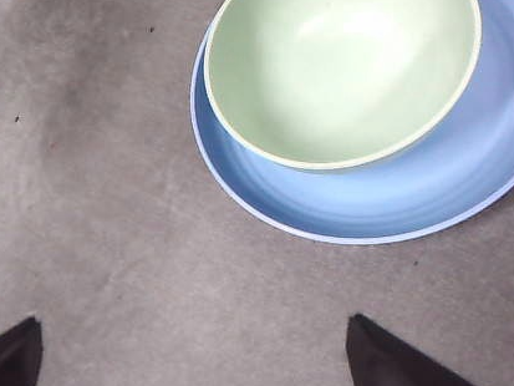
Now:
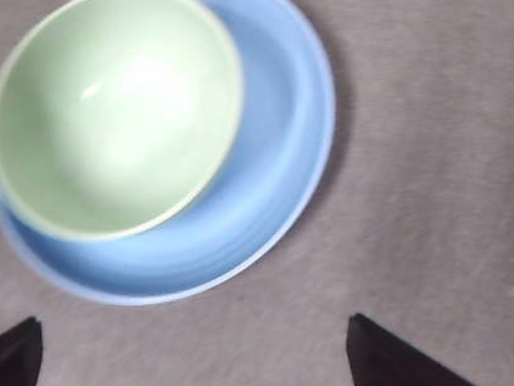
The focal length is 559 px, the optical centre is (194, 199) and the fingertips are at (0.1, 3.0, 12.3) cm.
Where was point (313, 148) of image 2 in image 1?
out of view
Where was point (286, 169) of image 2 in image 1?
[496, 147]
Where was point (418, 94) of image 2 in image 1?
out of view
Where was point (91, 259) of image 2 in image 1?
[270, 192]
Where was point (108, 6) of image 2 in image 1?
out of view
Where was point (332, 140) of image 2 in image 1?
out of view
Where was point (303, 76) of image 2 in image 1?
out of view
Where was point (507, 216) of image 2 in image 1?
out of view
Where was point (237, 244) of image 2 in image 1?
[424, 209]
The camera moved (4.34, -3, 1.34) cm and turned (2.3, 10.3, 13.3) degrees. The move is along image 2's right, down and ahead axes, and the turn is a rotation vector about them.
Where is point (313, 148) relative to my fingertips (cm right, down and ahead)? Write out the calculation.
In image 1: out of view, so can't triangulate
Depth ≈ 29.9 cm
Right of the camera = (x − centre x) × depth / focal length = (313 − 194) × 29.9 / 559 = 6.4 cm
Down from the camera = (y − centre y) × depth / focal length = (148 − 199) × 29.9 / 559 = -2.7 cm
From the fingertips = (right, down, depth) − fingertips = (6.4, -2.7, 29.9) − (0.1, 3.0, 12.3) = (6.3, -5.7, 17.6) cm
Between the fingers? no
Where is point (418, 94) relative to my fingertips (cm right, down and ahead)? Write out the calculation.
In image 1: out of view, so can't triangulate
Depth ≈ 30.9 cm
Right of the camera = (x − centre x) × depth / focal length = (418 − 194) × 30.9 / 559 = 12.4 cm
Down from the camera = (y − centre y) × depth / focal length = (94 − 199) × 30.9 / 559 = -5.8 cm
From the fingertips = (right, down, depth) − fingertips = (12.4, -5.8, 30.9) − (0.1, 3.0, 12.3) = (12.3, -8.8, 18.6) cm
Between the fingers? no
